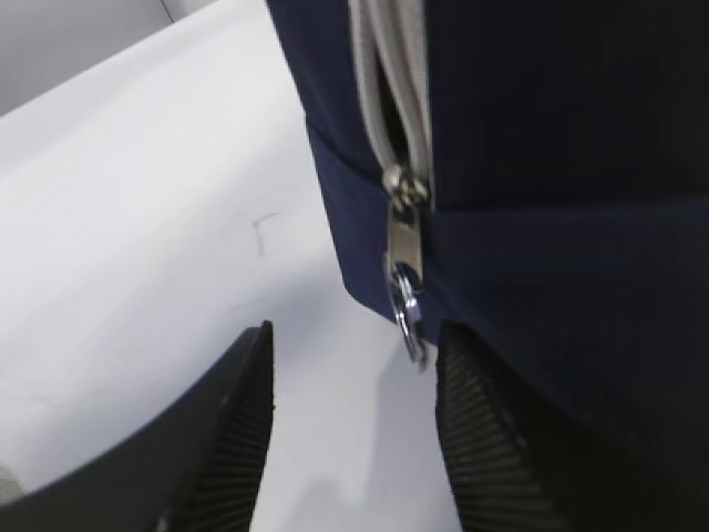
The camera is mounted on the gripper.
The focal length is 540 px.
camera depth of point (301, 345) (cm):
22.1
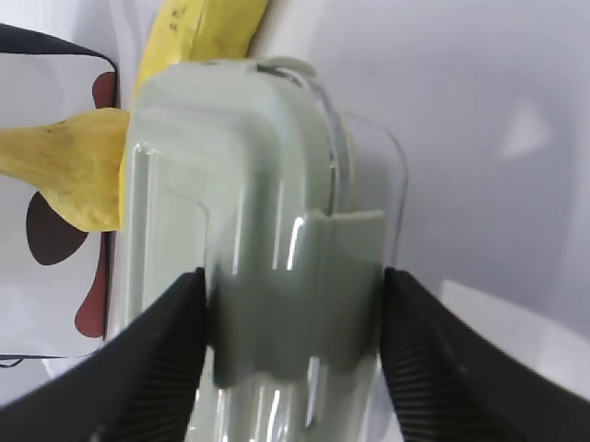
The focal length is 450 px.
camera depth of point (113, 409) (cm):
6.3
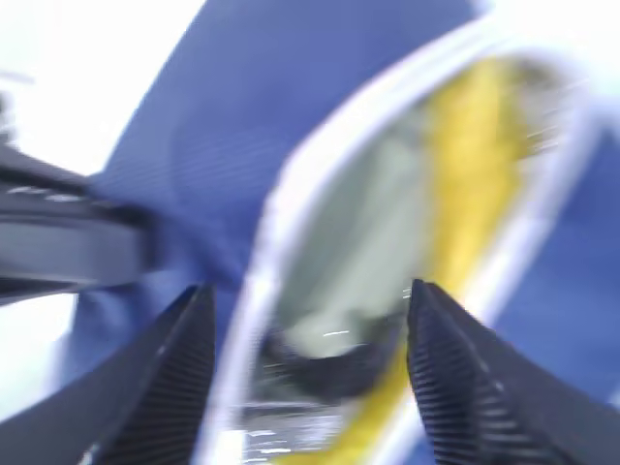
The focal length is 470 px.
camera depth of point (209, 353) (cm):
11.5
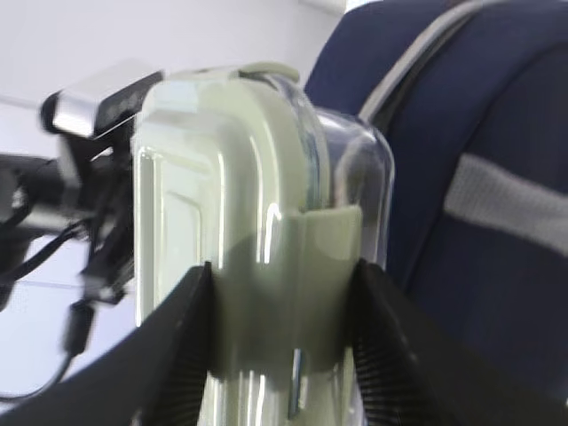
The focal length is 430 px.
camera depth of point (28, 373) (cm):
107.4
